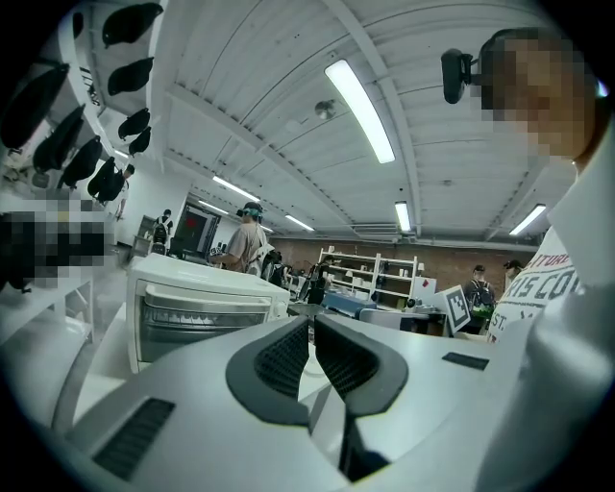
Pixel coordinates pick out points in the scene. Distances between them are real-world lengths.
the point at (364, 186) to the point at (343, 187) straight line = 0.44 m
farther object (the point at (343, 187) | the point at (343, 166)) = the point at (343, 187)
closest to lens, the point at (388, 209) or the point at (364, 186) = the point at (364, 186)
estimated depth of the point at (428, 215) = 2.73 m
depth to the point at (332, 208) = 3.55 m
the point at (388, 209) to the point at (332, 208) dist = 1.37 m
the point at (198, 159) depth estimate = 2.70 m
